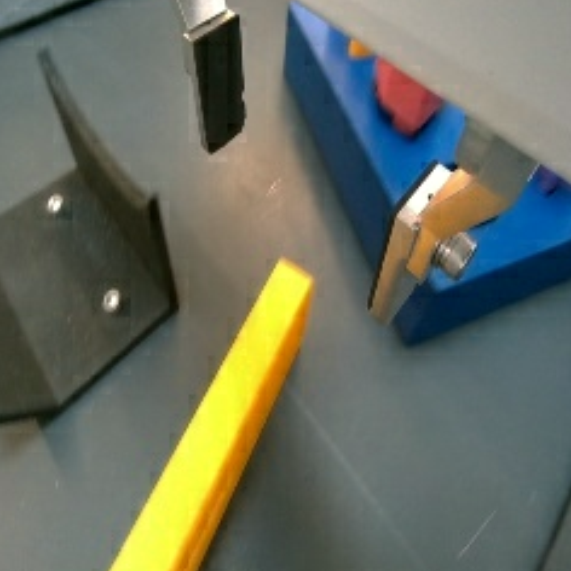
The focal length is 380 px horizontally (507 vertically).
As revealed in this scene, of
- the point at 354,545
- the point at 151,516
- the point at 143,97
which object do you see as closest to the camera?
the point at 151,516

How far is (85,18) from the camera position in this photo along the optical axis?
365 millimetres

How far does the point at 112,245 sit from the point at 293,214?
4.98 inches

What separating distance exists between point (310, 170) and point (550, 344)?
0.622 feet

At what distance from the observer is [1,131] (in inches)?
11.39

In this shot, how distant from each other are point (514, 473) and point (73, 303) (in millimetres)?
265

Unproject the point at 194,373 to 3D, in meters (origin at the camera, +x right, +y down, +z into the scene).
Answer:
(-0.053, 0.039, 0.220)

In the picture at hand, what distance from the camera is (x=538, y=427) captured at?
0.225 meters

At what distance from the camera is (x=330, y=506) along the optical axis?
196 mm

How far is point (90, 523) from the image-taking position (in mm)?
183

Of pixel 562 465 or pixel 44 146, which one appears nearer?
pixel 562 465

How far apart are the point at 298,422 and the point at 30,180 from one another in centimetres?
23.4

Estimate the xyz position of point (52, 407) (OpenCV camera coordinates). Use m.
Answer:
(-0.123, 0.048, 0.195)

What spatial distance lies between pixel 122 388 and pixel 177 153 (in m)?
0.149

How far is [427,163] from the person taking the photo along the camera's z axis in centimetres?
24.0

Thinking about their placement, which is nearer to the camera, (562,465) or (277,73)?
(562,465)

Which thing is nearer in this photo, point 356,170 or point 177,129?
point 356,170

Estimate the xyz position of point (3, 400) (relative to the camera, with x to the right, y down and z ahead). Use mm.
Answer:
(-135, 41, 178)

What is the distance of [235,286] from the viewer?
0.248 m

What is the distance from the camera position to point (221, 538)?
18.6 cm

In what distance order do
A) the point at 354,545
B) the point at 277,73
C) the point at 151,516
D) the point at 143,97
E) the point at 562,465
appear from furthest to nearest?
1. the point at 277,73
2. the point at 143,97
3. the point at 562,465
4. the point at 354,545
5. the point at 151,516

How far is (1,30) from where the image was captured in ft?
1.100

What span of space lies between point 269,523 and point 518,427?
0.152 m
